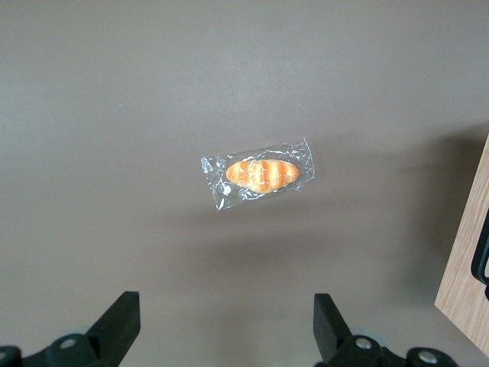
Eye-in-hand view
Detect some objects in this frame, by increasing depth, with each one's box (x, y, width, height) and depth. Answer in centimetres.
- wooden box: [435, 138, 54, 218], 40.4 cm
- plastic wrapped bread: [202, 138, 113, 72], 55.9 cm

